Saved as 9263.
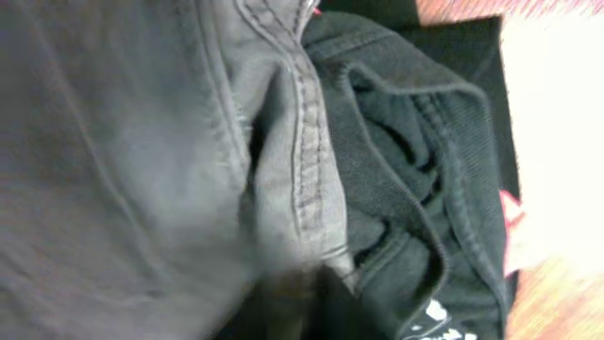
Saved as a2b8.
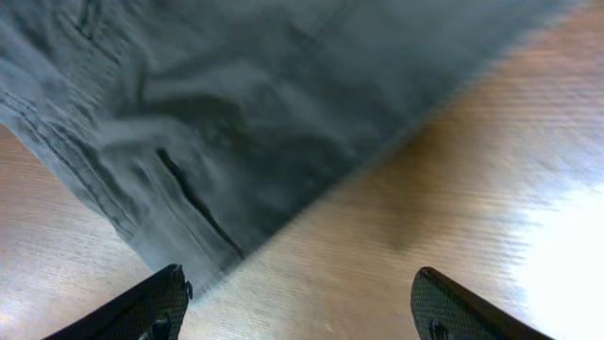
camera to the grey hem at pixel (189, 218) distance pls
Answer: Roughly 5.7 in
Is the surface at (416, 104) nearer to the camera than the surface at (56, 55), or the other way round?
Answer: The surface at (416, 104)
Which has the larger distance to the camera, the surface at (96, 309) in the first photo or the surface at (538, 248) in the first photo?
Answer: The surface at (538, 248) in the first photo
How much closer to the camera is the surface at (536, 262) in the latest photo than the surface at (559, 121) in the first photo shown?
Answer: 1.3 in
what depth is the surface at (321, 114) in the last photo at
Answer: Roughly 4.0 in
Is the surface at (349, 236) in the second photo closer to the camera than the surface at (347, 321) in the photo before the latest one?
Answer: No
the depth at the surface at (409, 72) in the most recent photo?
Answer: Roughly 3.5 in
